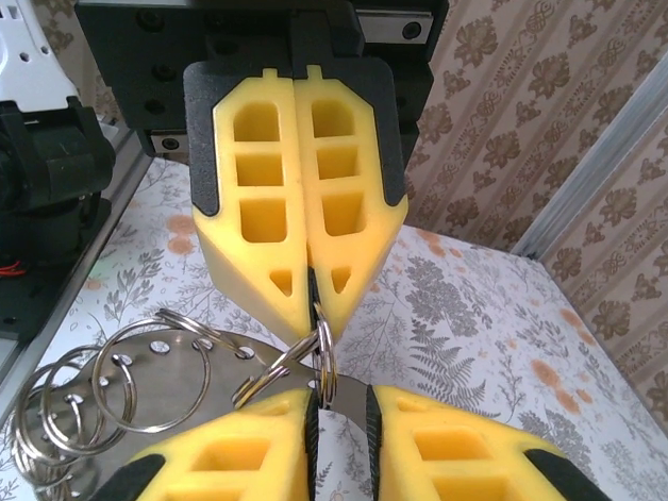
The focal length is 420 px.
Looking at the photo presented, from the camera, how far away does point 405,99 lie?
5.62 inches

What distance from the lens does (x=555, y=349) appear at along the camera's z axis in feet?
1.92

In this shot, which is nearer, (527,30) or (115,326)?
(115,326)

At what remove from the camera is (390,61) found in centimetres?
13.5

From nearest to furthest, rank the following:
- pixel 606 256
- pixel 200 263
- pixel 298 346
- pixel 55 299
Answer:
pixel 298 346 → pixel 55 299 → pixel 200 263 → pixel 606 256

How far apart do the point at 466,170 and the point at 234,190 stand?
719mm

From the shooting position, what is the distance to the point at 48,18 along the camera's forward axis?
0.55 metres

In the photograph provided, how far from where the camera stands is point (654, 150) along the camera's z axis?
2.195 ft

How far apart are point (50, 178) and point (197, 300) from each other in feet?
0.56

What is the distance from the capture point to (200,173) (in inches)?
3.68

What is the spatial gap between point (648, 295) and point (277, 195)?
28.85 inches

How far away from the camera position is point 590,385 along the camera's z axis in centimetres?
54.9

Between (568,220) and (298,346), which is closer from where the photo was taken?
(298,346)

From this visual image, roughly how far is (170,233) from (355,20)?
42.8 cm

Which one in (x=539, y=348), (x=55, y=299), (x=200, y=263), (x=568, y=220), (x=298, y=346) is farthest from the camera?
(x=568, y=220)

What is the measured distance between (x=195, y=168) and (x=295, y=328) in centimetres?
4.2

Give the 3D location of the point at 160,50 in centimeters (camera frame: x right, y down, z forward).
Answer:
(-4.7, -5.4, 11.0)

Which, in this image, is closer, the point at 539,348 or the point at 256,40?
the point at 256,40

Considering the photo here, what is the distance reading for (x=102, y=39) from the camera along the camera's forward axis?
10.5cm

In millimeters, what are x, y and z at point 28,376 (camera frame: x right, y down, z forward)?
(-231, 95, 313)

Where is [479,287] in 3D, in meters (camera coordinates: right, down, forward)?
(0.225, 0.058, 0.640)

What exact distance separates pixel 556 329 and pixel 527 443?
0.65m

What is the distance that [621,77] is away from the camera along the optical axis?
0.66 meters
